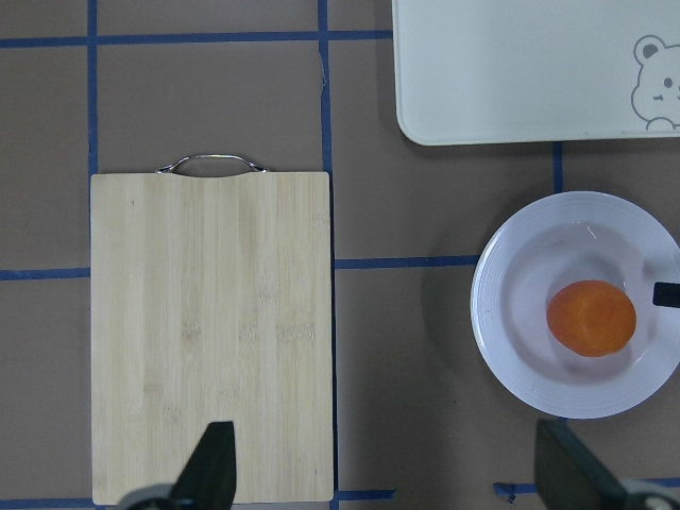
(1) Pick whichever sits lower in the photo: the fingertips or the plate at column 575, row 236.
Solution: the fingertips
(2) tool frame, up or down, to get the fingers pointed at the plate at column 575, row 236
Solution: up
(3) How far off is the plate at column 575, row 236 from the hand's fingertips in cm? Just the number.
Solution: 41.5
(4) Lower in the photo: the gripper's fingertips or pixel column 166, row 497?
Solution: pixel column 166, row 497
